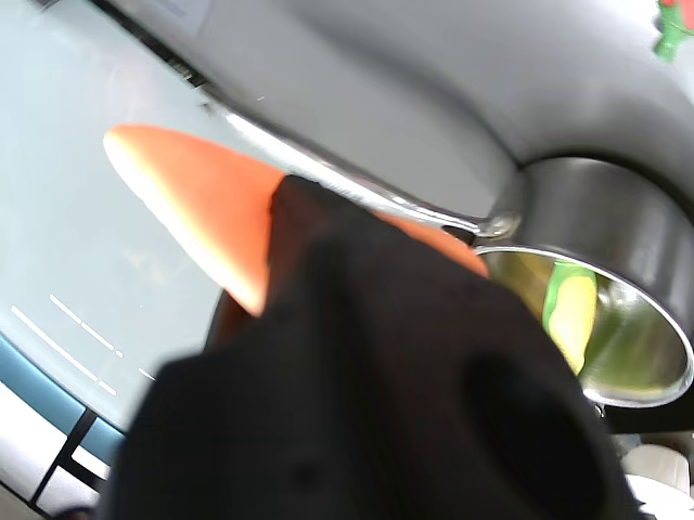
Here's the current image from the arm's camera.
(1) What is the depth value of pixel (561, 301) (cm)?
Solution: 34.5 centimetres
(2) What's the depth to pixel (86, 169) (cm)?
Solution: 42.8 centimetres
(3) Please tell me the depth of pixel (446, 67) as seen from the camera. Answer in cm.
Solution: 29.6 centimetres
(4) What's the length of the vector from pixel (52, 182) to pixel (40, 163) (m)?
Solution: 0.027 metres
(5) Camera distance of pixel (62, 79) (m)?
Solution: 0.413 metres
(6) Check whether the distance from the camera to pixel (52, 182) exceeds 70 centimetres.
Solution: No
